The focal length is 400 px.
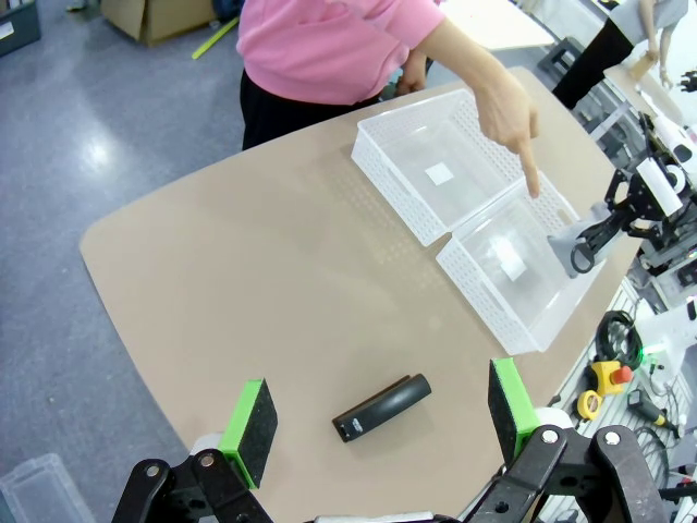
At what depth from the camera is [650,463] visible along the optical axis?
2.372ft

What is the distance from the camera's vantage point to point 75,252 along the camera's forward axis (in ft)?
4.142

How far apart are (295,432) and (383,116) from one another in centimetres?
47.3

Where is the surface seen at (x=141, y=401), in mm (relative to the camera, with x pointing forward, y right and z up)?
(1147, -701, -450)

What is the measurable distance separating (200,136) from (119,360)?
103.2 centimetres

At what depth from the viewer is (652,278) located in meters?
2.132

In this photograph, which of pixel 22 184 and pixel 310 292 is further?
pixel 22 184

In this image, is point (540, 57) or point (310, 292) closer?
point (310, 292)

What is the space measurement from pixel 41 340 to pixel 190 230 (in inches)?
44.01

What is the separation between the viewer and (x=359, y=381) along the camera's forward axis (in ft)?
1.586

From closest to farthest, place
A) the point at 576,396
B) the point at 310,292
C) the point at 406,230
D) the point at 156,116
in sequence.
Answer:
the point at 310,292 < the point at 406,230 < the point at 576,396 < the point at 156,116

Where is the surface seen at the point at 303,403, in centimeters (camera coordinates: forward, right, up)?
(45.2, -5.5, -16.3)

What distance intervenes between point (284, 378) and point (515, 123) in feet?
1.371

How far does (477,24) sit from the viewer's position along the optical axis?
41.29 inches

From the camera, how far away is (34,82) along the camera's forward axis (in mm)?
1480

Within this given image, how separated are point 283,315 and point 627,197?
21.09 inches

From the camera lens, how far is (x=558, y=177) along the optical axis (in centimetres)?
80.6

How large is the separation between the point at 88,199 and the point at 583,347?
67.71 inches

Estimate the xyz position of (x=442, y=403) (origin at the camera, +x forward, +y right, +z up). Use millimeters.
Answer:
(504, 126, -184)

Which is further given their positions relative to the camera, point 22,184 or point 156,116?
point 156,116

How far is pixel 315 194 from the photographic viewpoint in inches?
22.75

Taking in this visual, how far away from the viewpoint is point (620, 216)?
48.6 cm

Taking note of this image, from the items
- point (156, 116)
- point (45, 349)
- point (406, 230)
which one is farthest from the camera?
point (156, 116)
